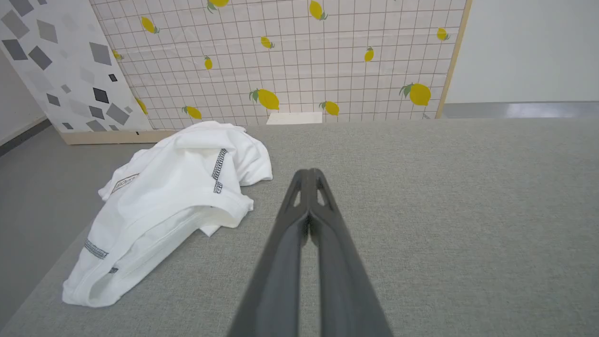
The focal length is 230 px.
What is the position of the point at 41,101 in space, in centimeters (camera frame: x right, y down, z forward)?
(-119.1, -30.6, 99.7)

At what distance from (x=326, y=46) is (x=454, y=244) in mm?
745

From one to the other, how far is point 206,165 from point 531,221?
0.349 meters

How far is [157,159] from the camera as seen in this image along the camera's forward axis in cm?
24.7

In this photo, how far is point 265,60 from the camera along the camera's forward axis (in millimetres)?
824

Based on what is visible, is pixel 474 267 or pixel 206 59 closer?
pixel 474 267

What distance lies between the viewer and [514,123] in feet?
1.266

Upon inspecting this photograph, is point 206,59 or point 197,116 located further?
point 197,116

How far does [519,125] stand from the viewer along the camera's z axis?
0.379m

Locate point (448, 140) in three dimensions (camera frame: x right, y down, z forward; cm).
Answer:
(22.9, -4.4, 35.2)

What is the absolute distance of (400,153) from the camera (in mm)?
332

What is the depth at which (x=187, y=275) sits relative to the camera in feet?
0.750

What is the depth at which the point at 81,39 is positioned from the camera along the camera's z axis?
31.68 inches

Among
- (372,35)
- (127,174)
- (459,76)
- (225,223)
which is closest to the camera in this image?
(225,223)

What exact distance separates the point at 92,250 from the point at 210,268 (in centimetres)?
12.3

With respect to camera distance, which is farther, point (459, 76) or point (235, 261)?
point (459, 76)

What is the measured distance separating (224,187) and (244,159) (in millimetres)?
57

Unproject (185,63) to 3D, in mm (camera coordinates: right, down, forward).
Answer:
(-430, -395, 850)

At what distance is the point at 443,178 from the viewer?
11.20 inches

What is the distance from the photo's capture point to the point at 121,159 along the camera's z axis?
104.3 cm

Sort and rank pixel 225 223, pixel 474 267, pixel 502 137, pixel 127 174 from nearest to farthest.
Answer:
pixel 474 267, pixel 225 223, pixel 127 174, pixel 502 137

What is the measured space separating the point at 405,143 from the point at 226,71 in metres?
0.748

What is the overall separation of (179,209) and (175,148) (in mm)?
68
